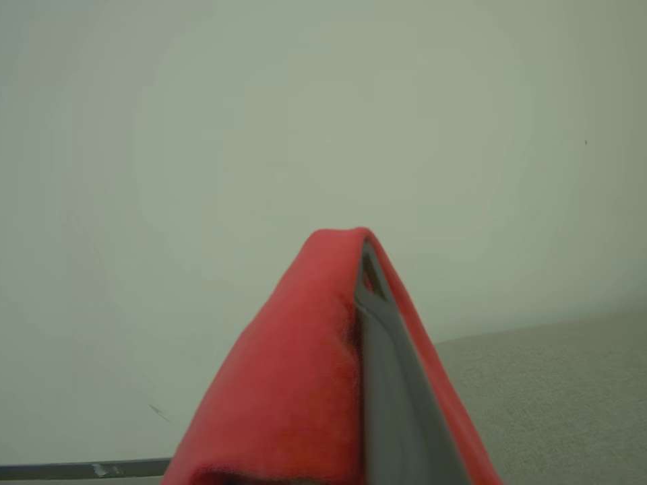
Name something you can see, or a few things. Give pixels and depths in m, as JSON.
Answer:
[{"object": "wall", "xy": [331, 101], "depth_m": 0.497}]

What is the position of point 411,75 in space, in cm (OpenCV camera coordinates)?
(12.9, -24.4, 47.6)

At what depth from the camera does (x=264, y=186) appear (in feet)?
1.783

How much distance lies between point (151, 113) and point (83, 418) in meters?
0.681

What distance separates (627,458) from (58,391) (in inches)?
37.30

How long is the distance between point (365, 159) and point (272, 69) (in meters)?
0.192

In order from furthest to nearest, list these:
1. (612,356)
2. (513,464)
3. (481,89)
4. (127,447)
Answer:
(127,447), (481,89), (612,356), (513,464)

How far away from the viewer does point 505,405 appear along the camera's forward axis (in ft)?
1.113

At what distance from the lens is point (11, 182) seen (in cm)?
57.5

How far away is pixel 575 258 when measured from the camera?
1.751 feet

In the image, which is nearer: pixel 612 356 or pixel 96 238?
pixel 612 356

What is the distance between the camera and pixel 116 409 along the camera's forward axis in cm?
71.6

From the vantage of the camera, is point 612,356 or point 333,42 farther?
point 333,42

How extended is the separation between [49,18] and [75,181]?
0.252m

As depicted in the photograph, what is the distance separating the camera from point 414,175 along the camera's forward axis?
51.8 centimetres

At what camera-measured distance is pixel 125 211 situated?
22.62 inches

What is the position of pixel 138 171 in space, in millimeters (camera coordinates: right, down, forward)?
(-304, -118, 552)

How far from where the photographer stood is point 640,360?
0.343 metres
